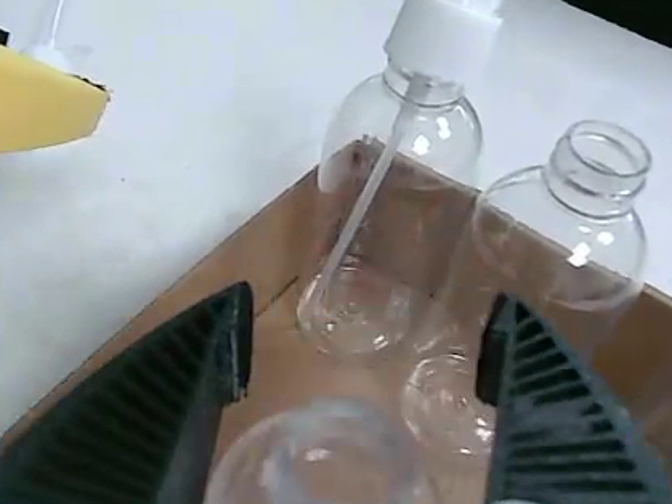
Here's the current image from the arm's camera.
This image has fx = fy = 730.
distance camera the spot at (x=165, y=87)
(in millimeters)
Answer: 361 mm, roughly.
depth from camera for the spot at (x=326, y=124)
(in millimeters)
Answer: Roughly 363 mm from the viewpoint.
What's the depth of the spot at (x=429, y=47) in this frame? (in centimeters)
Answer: Approximately 16.5 cm.
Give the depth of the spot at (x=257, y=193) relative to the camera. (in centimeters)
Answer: Close to 32.5 cm.
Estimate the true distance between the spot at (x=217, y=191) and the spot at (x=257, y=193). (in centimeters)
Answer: Around 1.8 cm, point to point.
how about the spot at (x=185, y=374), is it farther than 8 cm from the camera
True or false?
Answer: true
